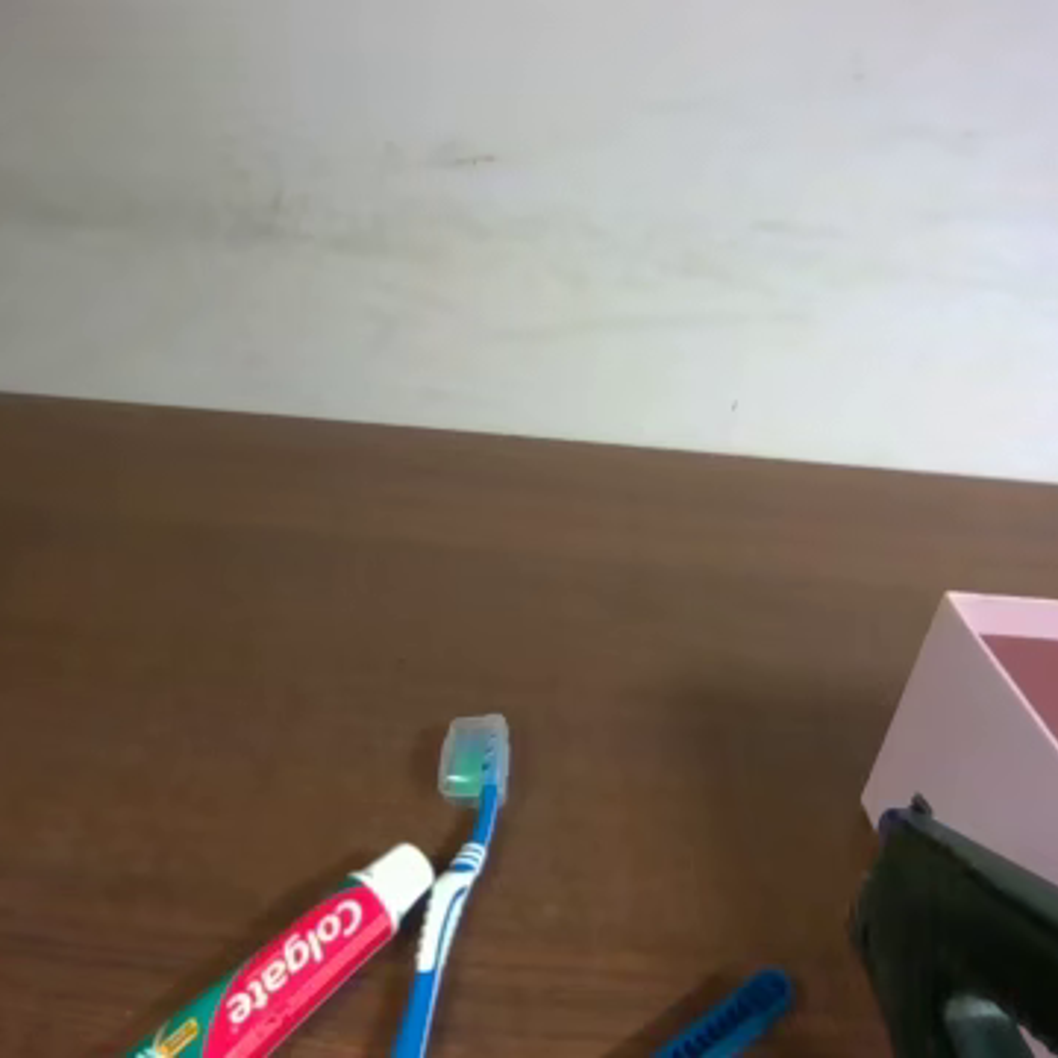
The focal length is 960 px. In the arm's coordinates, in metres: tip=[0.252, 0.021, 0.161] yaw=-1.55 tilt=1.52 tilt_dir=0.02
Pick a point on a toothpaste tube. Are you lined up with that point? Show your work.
Toothpaste tube: pixel (248, 1012)
Where the gripper would land, going straight down: below the image
Error right in the image ≈ -0.033 m
Error up in the image ≈ 0.088 m
Image right, in the arm's axes = (cos(yaw), sin(yaw)) = (cos(-1.55), sin(-1.55)) = (0.021, -1.000)
Image up, in the arm's axes = (-sin(yaw), cos(yaw)) = (1.000, 0.021)
Move = error right × image right + error up × image up = -0.033 × (0.021, -1.000) + 0.088 × (1.000, 0.021) = (0.087, 0.035) m
Target = tip + move = (0.252, 0.021) + (0.087, 0.035) = (0.339, 0.056) m
Distance to move = √(0.087² + 0.035²) = 0.094 m
Lined up (within 0.02 m)? 0.094 ≥ 0.02, so no
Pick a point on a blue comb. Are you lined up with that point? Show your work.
Blue comb: pixel (756, 1015)
Where the gripper would land, going straight down: below the image
Error right in the image ≈ 0.106 m
Error up in the image ≈ 0.100 m
Image right, in the arm's axes = (cos(yaw), sin(yaw)) = (cos(-1.55), sin(-1.55)) = (0.021, -1.000)
Image up, in the arm's axes = (-sin(yaw), cos(yaw)) = (1.000, 0.021)
Move = error right × image right + error up × image up = 0.106 × (0.021, -1.000) + 0.100 × (1.000, 0.021) = (0.102, -0.104) m
Target = tip + move = (0.252, 0.021) + (0.102, -0.104) = (0.354, -0.083) m
Distance to move = √(0.102² + (-0.104)²) = 0.146 m
Lined up (within 0.02 m)? 0.146 ≥ 0.02, so no
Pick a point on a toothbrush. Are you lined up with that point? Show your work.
Toothbrush: pixel (477, 747)
Where the gripper would land, going straight down: below the image
Error right in the image ≈ 0.032 m
Error up in the image ≈ 0.199 m
Image right, in the arm's axes = (cos(yaw), sin(yaw)) = (cos(-1.55), sin(-1.55)) = (0.021, -1.000)
Image up, in the arm's axes = (-sin(yaw), cos(yaw)) = (1.000, 0.021)
Move = error right × image right + error up × image up = 0.032 × (0.021, -1.000) + 0.199 × (1.000, 0.021) = (0.200, -0.028) m
Target = tip + move = (0.252, 0.021) + (0.200, -0.028) = (0.452, -0.007) m
Distance to move = √(0.200² + (-0.028)²) = 0.202 m
Lined up (within 0.02 m)? 0.202 ≥ 0.02, so no
